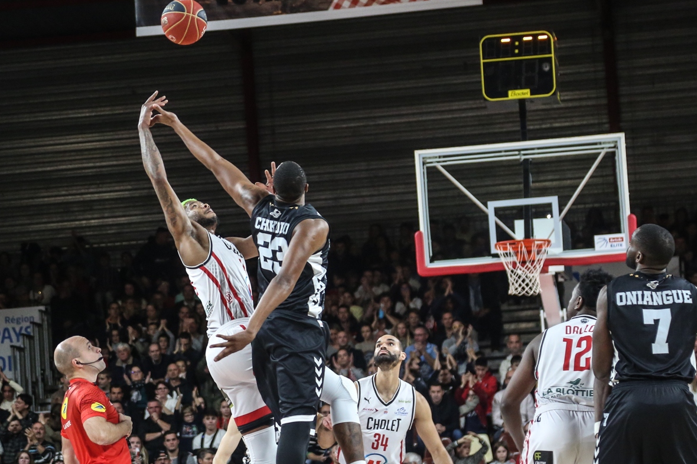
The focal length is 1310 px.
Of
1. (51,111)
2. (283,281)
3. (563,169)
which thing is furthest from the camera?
(51,111)

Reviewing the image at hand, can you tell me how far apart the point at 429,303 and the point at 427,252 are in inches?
219

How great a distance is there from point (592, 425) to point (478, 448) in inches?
338

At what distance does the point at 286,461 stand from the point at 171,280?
1584 centimetres

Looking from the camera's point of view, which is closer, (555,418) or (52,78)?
(555,418)

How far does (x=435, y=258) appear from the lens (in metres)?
19.6

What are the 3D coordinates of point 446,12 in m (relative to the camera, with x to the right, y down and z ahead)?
(1.91, -4.30, 25.92)

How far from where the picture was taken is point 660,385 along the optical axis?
7801 millimetres

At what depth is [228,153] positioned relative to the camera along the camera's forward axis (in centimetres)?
2663

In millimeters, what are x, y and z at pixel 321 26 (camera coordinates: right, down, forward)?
(-548, -4079, 26110)

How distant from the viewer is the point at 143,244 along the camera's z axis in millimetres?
26437

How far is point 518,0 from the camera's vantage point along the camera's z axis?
25.5 metres

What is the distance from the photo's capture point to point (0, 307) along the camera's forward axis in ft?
77.9

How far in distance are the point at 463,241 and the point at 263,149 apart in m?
6.44

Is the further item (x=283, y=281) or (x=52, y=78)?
(x=52, y=78)

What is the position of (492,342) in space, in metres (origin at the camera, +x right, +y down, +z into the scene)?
(2.36, 1.82, 21.81)

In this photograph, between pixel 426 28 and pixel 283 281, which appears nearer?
pixel 283 281

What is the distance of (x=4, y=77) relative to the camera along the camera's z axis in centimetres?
2684

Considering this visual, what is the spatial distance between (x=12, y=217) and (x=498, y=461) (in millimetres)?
13657

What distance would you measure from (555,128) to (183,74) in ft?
24.6

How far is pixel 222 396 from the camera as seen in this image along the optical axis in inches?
794

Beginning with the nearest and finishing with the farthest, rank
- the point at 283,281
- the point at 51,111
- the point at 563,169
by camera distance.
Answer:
the point at 283,281
the point at 563,169
the point at 51,111

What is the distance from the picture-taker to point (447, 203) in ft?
73.8
